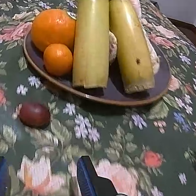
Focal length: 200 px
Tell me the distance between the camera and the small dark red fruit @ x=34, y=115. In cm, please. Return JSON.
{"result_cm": 16}
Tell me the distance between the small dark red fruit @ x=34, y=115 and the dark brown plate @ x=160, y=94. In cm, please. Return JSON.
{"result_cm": 14}
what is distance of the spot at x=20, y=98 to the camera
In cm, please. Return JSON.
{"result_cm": 18}
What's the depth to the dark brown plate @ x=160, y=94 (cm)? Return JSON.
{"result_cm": 22}
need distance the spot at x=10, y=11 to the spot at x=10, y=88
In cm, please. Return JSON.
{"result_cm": 21}
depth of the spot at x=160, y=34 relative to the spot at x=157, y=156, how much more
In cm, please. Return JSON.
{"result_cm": 22}
